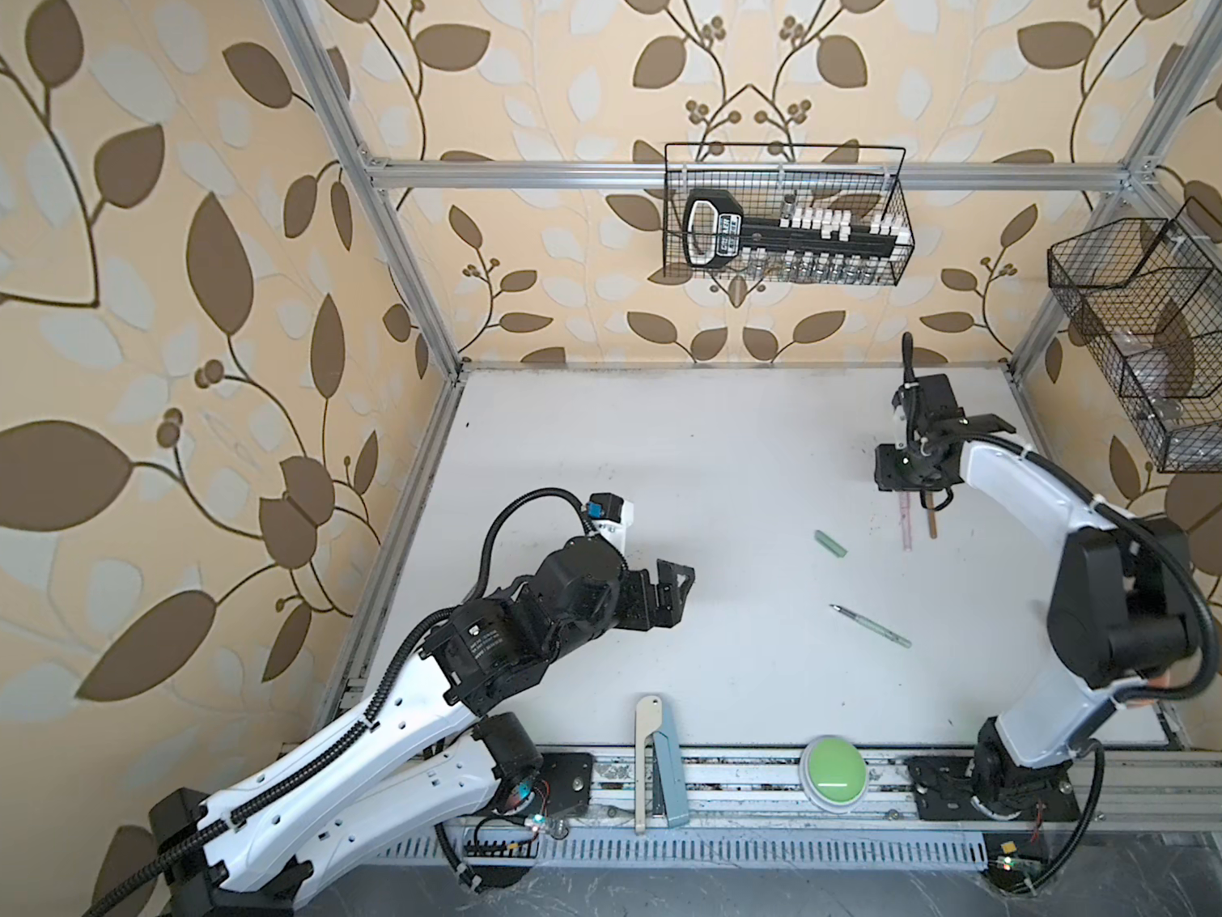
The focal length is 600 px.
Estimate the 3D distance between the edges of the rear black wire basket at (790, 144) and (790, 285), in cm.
22.8
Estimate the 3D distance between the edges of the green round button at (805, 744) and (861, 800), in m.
0.087
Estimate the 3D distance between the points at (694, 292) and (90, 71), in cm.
80.3
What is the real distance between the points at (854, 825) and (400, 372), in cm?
100.9
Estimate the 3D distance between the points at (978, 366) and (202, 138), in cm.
128.1
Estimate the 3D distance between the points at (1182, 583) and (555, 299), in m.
1.003
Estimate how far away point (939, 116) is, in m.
0.877
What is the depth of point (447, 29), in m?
0.800
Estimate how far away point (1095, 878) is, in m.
0.689
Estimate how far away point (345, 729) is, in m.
0.456
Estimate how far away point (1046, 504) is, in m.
0.542
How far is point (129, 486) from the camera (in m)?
0.577
